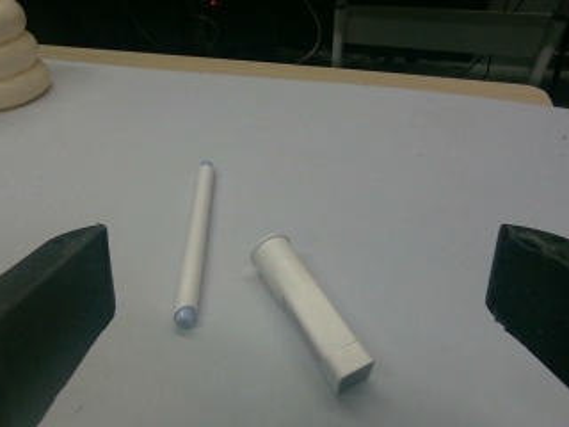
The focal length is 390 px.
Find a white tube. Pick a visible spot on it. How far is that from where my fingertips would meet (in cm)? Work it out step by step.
Where the fingertips would meet: at (293, 242), depth ≈ 11.2 cm
White tube: at (345, 362), depth ≈ 16.7 cm
Ahead = object depth - fingertip depth = 16.7 - 11.2 = 5.5 cm
Right of the fingertips ≈ 2.7 cm
Down from the fingertips ≈ 5.6 cm
Straight-line distance = sqrt(ahead^2 + right^2 + down^2) = sqrt(5.5^2 + 2.7^2 + 5.6^2) = 8.3 cm
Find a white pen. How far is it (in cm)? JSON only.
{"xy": [189, 290], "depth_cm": 21.4}
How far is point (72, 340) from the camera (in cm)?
7.1
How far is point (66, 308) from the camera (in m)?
0.069
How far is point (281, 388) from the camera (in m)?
0.181
